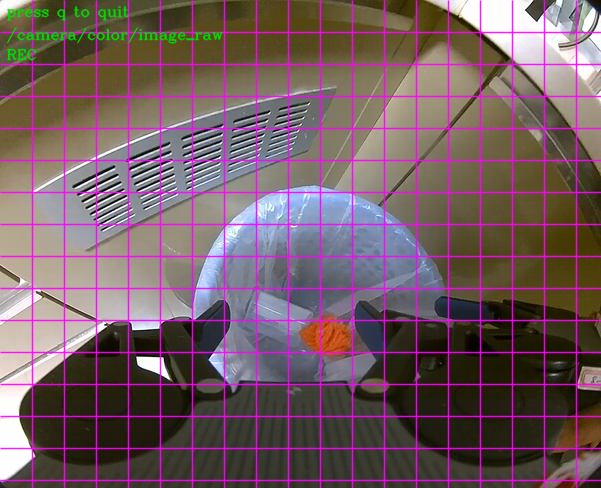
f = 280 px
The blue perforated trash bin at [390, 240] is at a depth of 29.2 centimetres.
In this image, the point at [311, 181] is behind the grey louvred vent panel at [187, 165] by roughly 17.3 centimetres.
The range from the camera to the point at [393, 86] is 25.0 centimetres.
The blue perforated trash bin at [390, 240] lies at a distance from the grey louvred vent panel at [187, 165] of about 21.8 centimetres.
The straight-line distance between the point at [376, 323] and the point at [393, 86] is 25.0 centimetres.
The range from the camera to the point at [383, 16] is 14.2 centimetres.
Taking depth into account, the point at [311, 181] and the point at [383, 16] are 22.9 centimetres apart.
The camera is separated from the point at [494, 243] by 24.1 centimetres.
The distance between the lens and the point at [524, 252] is 21.0 centimetres.
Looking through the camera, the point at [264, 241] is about 27.7 centimetres away.
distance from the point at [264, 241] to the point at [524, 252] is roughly 26.9 centimetres
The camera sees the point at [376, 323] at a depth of 11.1 centimetres.
